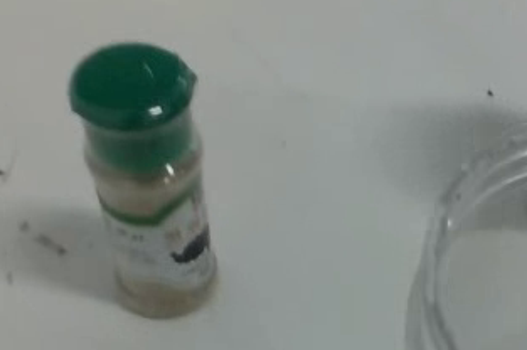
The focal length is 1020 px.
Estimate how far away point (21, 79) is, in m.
0.444
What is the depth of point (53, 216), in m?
0.403
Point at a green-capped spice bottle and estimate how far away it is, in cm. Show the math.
Location: (130, 91)
Opposite edges: (96, 185), (200, 174)
Apparent size = √((200 - 96)² + (185 - 174)²) = 105 px
Physical size ≈ 3.3 cm
Distance = focal length · physical size / apparent size = 1020 · 3.3 / 105 = 32.1 cm
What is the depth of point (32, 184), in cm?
41.2
